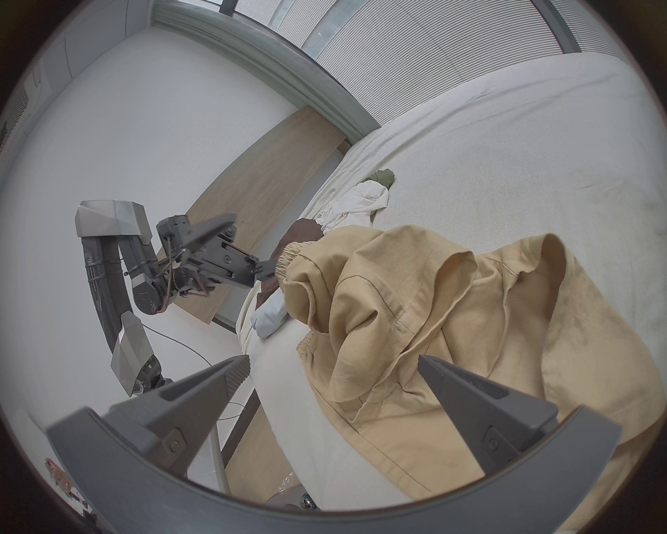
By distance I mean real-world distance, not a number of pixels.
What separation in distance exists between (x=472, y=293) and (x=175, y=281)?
0.38m

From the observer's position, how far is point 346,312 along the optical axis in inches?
5.60

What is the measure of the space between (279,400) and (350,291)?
0.920ft

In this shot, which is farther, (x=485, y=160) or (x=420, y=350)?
(x=485, y=160)

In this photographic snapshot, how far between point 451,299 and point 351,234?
11.4cm

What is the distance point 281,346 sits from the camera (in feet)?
1.23

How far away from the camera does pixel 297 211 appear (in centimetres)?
102.3

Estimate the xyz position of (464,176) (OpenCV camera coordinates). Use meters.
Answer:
(0.225, -0.155, 0.245)

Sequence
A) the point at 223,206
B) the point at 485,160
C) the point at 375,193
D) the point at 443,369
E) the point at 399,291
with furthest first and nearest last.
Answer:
the point at 223,206 → the point at 375,193 → the point at 485,160 → the point at 399,291 → the point at 443,369

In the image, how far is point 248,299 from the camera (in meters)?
0.74

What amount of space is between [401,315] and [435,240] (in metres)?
0.07

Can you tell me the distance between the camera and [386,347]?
0.429ft

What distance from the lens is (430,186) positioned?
303 millimetres

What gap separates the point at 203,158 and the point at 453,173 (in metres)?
1.13

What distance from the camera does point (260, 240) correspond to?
0.88 m

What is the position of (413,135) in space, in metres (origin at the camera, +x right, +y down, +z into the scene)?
(0.269, -0.441, 0.487)

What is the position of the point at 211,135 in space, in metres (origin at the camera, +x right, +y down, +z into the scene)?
(-0.699, -0.758, 0.768)

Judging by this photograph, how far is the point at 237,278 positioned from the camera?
0.22 m

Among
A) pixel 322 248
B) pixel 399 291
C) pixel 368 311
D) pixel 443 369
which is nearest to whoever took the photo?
pixel 443 369

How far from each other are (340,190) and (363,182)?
260mm

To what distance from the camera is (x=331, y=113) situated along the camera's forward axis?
101.2 cm
